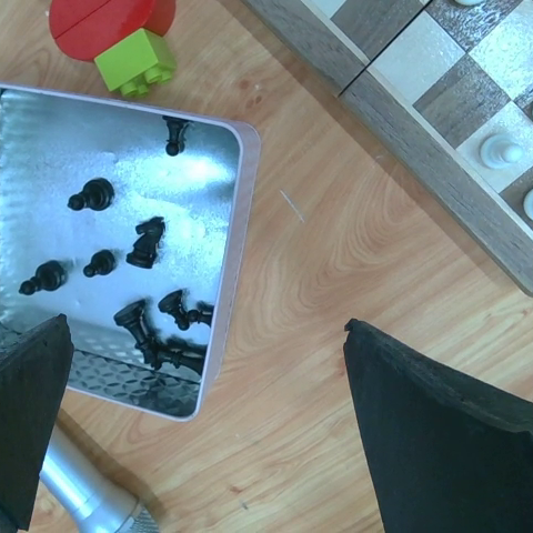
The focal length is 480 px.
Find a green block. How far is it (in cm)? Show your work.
Location: (136, 63)
Edges: (105, 83), (167, 46)
Size in the image = sqrt((167 - 105)**2 + (83 - 46)**2) = 72 px
True size ~ 4.0 cm
Depth = focal length * true size / size in the image = 480 * 4.0 / 72 = 26.7 cm
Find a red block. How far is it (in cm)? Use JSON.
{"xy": [100, 36], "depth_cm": 24.9}
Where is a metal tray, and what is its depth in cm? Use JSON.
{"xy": [34, 139], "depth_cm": 30.5}
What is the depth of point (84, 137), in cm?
29.6
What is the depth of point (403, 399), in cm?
10.5
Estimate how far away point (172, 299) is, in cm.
30.1
